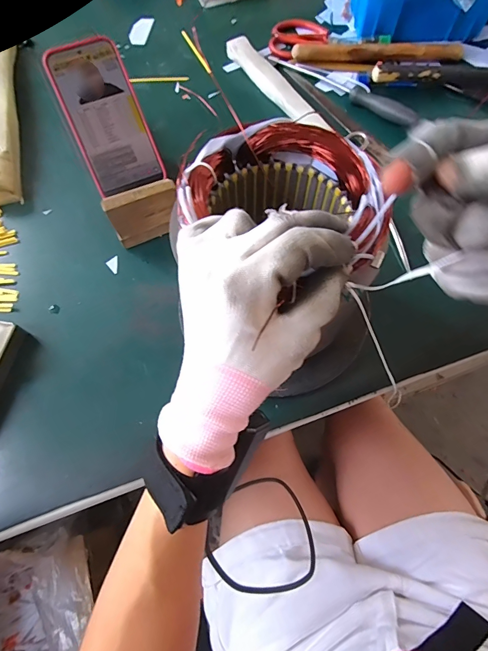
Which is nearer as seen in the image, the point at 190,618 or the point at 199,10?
the point at 190,618

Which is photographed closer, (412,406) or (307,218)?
(307,218)

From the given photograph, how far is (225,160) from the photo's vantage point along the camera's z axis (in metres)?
0.268

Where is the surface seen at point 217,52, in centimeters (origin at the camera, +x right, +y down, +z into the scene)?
(-4.0, -42.0, 55.4)

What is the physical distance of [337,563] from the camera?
0.418m

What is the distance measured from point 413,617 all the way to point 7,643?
779 millimetres

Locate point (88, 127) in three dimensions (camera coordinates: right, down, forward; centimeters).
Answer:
(-17.6, -22.3, 40.6)

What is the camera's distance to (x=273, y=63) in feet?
1.749

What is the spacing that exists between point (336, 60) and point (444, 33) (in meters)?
0.161

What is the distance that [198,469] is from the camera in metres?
0.197

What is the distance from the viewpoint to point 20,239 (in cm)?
43.6

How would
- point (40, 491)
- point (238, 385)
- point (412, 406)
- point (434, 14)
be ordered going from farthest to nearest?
point (412, 406) → point (434, 14) → point (40, 491) → point (238, 385)

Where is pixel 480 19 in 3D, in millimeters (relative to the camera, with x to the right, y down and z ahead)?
(343, -444, 523)

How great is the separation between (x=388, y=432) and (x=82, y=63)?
0.632m

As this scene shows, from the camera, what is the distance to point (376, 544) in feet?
1.505

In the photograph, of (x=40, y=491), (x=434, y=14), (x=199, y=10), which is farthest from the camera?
(x=199, y=10)

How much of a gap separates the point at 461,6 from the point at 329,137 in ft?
1.420

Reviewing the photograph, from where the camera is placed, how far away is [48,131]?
49.8cm

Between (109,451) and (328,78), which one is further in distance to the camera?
(328,78)

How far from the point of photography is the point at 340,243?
19.6 centimetres

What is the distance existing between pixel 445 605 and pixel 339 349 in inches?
12.15

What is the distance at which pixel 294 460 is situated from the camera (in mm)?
539

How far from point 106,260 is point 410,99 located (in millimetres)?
491
